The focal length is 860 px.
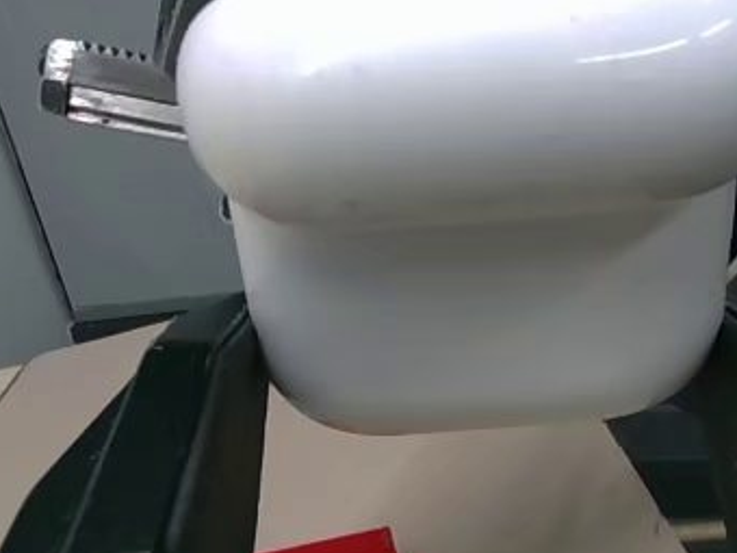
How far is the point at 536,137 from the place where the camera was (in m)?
0.066

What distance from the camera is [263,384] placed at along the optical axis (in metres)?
0.096

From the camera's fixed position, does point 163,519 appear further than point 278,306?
No

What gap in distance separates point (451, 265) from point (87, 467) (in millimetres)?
37

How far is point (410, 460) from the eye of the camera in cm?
41.0

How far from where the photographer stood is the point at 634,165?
0.067 m

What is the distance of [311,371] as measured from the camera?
0.087 metres

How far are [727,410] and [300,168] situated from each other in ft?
0.161

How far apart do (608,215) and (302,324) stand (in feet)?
0.102

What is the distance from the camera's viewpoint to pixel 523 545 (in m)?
0.337

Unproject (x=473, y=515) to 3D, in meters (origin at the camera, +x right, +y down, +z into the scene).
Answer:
(0.045, 0.102, 0.361)

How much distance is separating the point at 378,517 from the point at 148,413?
32.1 centimetres

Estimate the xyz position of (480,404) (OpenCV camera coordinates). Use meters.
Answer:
(0.012, 0.013, 0.088)

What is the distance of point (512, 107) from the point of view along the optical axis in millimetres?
65

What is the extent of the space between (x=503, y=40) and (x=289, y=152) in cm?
1.9

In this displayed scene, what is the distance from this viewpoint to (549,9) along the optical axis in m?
0.064

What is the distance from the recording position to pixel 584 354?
8.4cm

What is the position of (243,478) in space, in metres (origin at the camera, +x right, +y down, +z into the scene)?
(-0.012, 0.019, 0.081)
